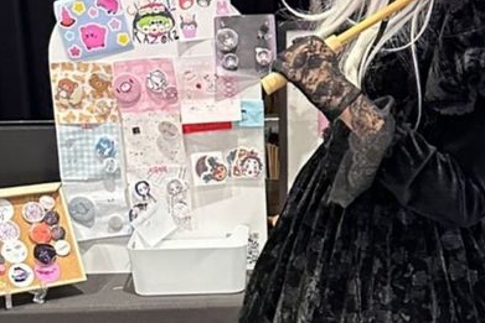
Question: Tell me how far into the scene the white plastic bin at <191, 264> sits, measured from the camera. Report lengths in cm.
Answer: roughly 266 centimetres

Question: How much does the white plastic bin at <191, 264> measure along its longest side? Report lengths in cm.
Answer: roughly 23 centimetres

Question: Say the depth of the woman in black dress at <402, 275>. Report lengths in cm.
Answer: roughly 204 centimetres

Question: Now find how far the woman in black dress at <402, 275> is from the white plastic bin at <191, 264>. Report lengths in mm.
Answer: roughly 741 millimetres

